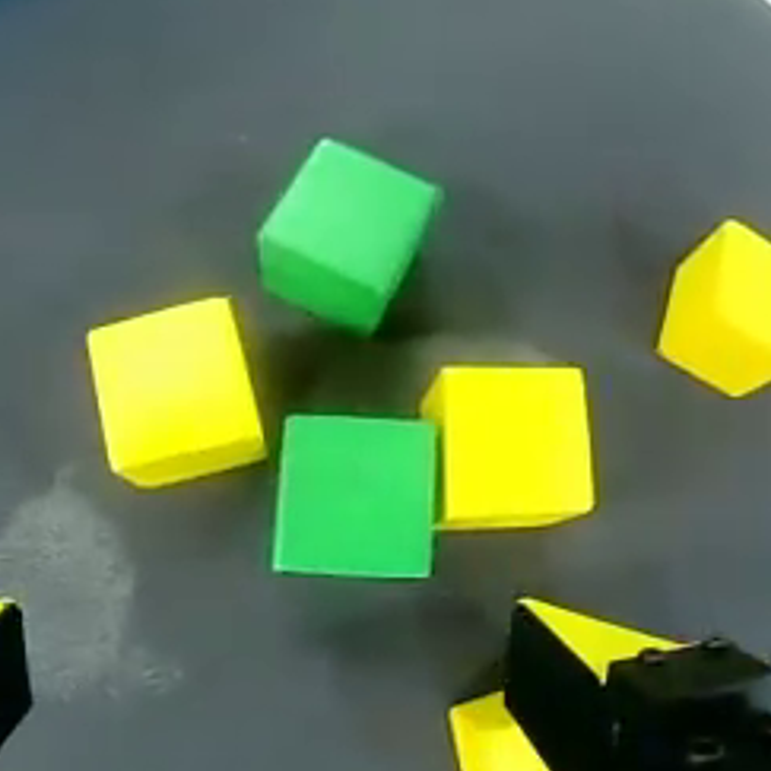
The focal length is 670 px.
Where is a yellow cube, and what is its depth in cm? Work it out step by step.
Location: (176, 391)
Edges: (99, 413), (247, 376)
Size in pixels = √((247 − 99)² + (413 − 376)²) = 153 px
True size ≈ 3.0 cm
Depth = focal length × true size ÷ size in pixels = 670 × 3.0 ÷ 153 = 13.1 cm
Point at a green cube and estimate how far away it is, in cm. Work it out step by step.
Location: (344, 233)
Edges: (280, 203), (408, 267)
Size in pixels = √((408 − 280)² + (267 − 203)²) = 143 px
True size ≈ 3.0 cm
Depth = focal length × true size ÷ size in pixels = 670 × 3.0 ÷ 143 = 14.1 cm
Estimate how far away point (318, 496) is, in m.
0.120
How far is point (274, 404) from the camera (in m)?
0.155
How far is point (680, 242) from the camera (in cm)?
16.4
